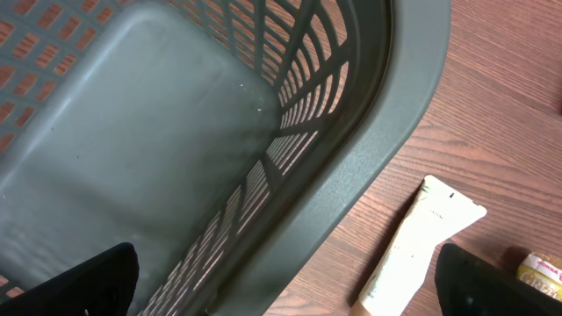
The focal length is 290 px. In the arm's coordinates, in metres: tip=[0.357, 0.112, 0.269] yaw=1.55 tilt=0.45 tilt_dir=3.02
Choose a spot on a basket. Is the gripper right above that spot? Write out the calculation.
Basket: pixel (386, 124)
Where the gripper would land: (279, 259)
Gap right in the image ≈ 0.033 m
Gap up in the image ≈ 0.045 m
Image right, in the arm's axes = (cos(yaw), sin(yaw)) = (cos(1.55), sin(1.55)) = (0.021, 1.000)
Image up, in the arm's axes = (-sin(yaw), cos(yaw)) = (-1.000, 0.021)
Move = gap right · image right + gap up · image up = 0.033 · (0.021, 1.000) + 0.045 · (-1.000, 0.021) = (-0.044, 0.034) m
Target = tip + move = (0.357, 0.112) + (-0.044, 0.034) = (0.313, 0.146) m
Length of the move = √((-0.044)² + 0.034²) = 0.056 m
Lined up (within 0.02 m)? 0.056 ≥ 0.02, so no
